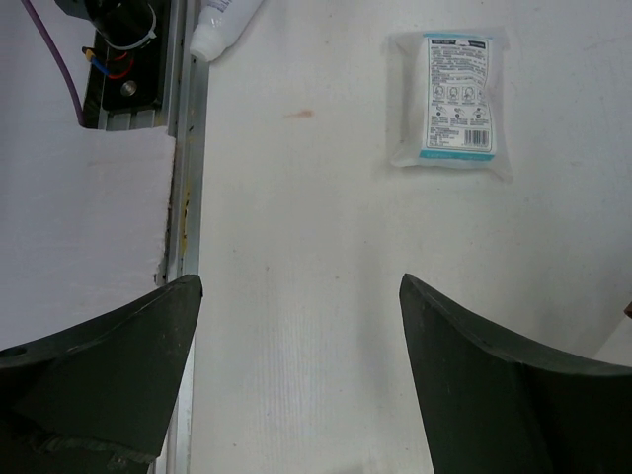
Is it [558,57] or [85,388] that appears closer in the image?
[85,388]

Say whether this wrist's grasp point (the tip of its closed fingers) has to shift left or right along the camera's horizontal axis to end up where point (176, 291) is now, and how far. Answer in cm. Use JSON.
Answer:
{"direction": "left", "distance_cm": 4.0}

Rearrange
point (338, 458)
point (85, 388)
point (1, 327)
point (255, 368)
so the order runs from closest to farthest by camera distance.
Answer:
point (85, 388), point (338, 458), point (255, 368), point (1, 327)

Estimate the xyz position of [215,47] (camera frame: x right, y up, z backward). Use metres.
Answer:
(-0.107, 0.207, -0.407)

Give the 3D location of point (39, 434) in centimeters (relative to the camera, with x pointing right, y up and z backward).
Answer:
(-4.7, -3.2, -6.5)

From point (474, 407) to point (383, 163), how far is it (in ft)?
1.01

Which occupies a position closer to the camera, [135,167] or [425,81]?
[425,81]

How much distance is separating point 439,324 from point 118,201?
1.286 feet

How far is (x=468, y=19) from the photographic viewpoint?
15.30 inches

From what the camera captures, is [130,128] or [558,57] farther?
[130,128]

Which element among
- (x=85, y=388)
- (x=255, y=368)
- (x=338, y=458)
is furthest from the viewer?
(x=255, y=368)

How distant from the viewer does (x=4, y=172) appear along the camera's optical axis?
0.44 metres

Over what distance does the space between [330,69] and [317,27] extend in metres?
0.06

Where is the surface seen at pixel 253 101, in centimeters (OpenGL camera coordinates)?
(-6.7, 15.0, -40.9)

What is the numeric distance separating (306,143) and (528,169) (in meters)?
0.21

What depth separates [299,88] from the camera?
40.3cm

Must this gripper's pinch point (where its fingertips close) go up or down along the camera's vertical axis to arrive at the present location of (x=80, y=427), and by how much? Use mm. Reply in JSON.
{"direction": "down", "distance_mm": 19}

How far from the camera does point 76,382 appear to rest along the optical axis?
7.3 cm

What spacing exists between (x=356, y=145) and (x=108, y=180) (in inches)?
10.57

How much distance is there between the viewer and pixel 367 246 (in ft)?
1.15

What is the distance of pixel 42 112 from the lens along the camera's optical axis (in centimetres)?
45.6

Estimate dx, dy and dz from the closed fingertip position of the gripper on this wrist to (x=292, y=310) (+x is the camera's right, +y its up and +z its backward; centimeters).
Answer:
(-1.5, -4.4, -19.9)

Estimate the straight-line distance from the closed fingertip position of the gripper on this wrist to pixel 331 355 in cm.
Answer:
20.2

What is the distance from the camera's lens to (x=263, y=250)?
0.37 metres

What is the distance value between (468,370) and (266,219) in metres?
0.30

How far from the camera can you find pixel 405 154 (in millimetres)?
332

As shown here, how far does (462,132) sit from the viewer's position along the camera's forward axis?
0.32m
